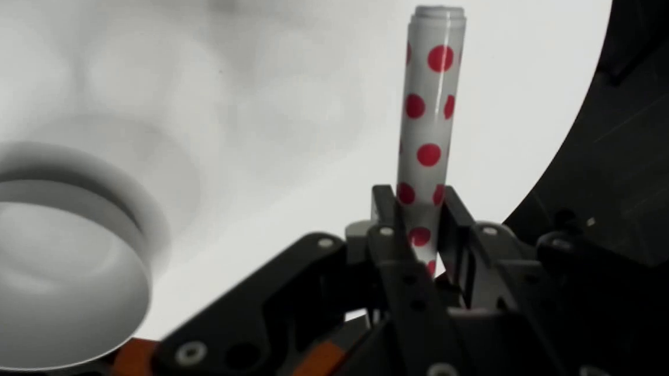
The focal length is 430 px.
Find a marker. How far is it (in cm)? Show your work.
Location: (429, 108)
Opposite edges: (400, 138), (450, 142)
Size in the image = sqrt((450 - 400)**2 + (142 - 138)**2) = 50 px
Actual size ~ 1.6 cm
Depth = focal length * actual size / size in the image = 430 * 1.6 / 50 = 13.8 cm
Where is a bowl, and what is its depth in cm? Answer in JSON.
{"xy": [33, 288], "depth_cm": 37.4}
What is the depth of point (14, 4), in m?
0.271
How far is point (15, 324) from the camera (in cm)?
35.9
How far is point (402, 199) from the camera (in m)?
0.149
